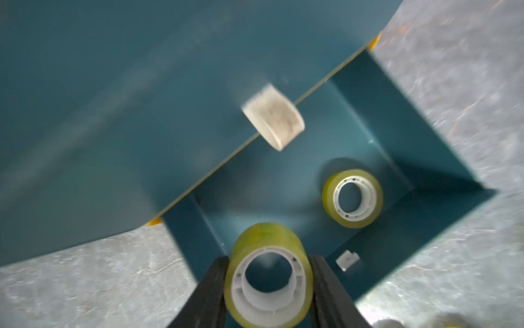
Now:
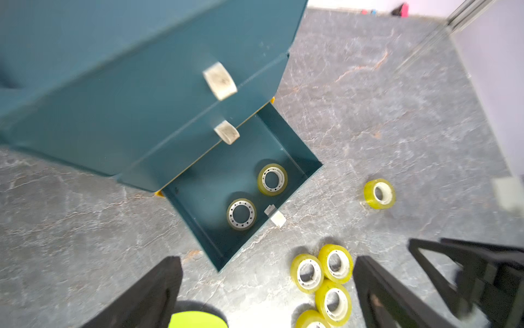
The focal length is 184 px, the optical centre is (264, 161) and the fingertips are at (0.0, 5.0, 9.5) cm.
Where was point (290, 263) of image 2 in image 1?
out of view
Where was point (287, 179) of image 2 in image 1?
[381, 201]
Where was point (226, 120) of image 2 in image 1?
[272, 85]
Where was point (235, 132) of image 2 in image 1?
[293, 119]
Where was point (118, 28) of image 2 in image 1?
out of view
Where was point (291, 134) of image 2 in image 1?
[406, 115]
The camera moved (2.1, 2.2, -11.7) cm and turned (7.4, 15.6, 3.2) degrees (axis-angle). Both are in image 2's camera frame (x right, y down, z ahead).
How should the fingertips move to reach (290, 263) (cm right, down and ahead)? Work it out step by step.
Same point in image 1: out of view, so can't triangulate
Depth ≈ 27.7 cm
Right of the camera ≈ 3.9 cm
Down from the camera ≈ 14.3 cm
From the fingertips = (right, down, depth) − fingertips = (3.9, 14.3, 27.7) − (0.0, 5.0, 9.5) = (3.9, 9.3, 18.2) cm
Is that point where the fingertips would close? no
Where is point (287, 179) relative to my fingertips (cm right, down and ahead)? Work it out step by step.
Same point in image 1: (381, 201)
Lens distortion: small
Without the rotation = (381, 201) rotated by (-7.4, -15.6, -3.2) degrees = (325, 215)
Disparity in x = 325 − 287 = 38 px
Pixels from centre = 325 − 264 = 61 px
Depth = (focal length × move right − pixels from centre × move ahead) ÷ disparity = (184 × 2.1 − 61 × (-11.7)) ÷ 38 = (386.4 − (-713.7)) ÷ 38 = 1100.1 ÷ 38 = 28.9 cm
Right of the camera = (x − centre x) × depth ÷ focal length = (287 − 264) × 28.9 ÷ 184 = 3.6 cm
Down from the camera = (y − centre y) × depth ÷ focal length = (179 − 161) × 28.9 ÷ 184 = 2.8 cm
From the fingertips = (right, down, depth) − fingertips = (3.6, 2.8, 28.9) − (0.0, 5.0, 9.5) = (3.6, -2.2, 19.4) cm
Is that point where the fingertips would close? no
